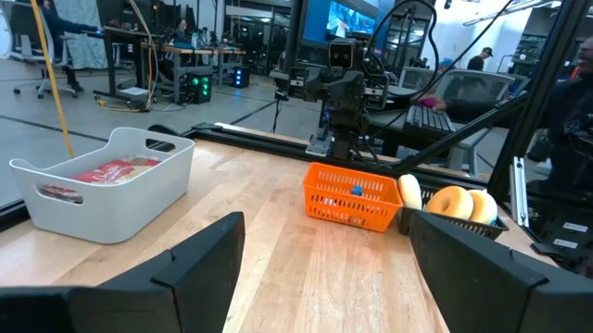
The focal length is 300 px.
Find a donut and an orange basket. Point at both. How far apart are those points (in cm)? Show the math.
Donut: at (451, 203), depth ≈ 47.1 cm
Orange basket: at (367, 212), depth ≈ 45.4 cm
Difference across the image ≈ 13.8 cm
Depth difference = 47.1 − 45.4 = 1.7 cm
Straight-line distance = √(difference across the image² + depth difference²) = √(13.8² + 1.7²) = 13.9 cm
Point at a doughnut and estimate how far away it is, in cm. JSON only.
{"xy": [409, 185], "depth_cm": 46.8}
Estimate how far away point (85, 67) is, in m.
4.16
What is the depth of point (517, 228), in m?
0.56
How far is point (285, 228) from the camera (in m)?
0.44
